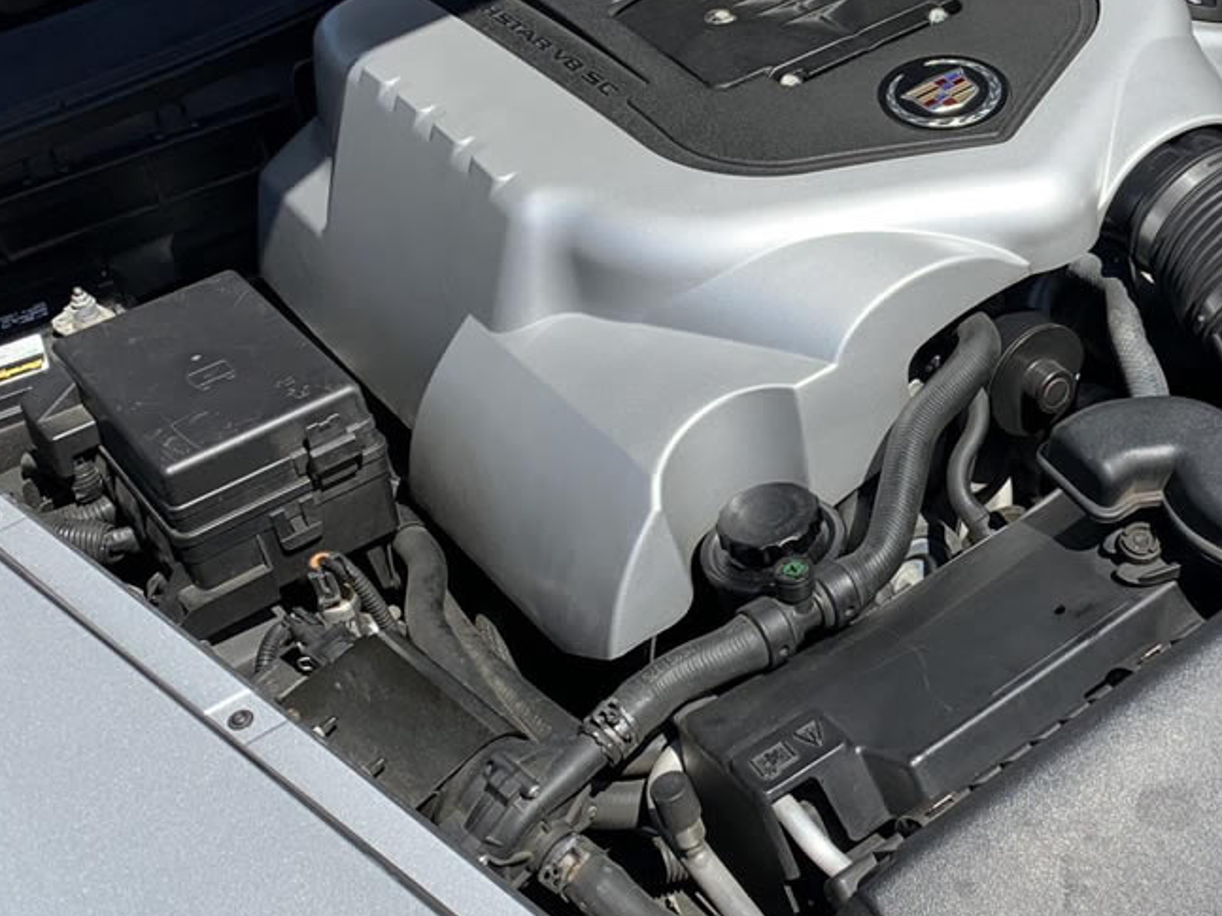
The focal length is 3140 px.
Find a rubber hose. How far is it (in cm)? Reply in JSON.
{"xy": [743, 633], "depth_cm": 182.4}
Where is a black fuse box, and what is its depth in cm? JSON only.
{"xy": [231, 444], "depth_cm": 190.0}
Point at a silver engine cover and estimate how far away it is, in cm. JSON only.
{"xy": [722, 278], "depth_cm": 190.3}
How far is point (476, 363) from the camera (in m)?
1.954
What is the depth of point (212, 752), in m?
1.576
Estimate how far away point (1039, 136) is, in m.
1.971
